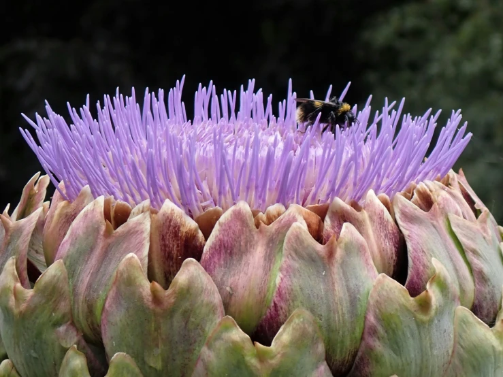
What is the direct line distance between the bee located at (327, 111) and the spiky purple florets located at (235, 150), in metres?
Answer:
Looks like 0.047 metres.
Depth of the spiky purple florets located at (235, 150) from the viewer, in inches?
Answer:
Roughly 9.0 inches.
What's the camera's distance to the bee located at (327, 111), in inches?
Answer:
Roughly 10.6 inches.
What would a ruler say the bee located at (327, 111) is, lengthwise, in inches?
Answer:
0.7 inches, roughly.
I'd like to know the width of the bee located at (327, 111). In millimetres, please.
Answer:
Looks like 9 millimetres.
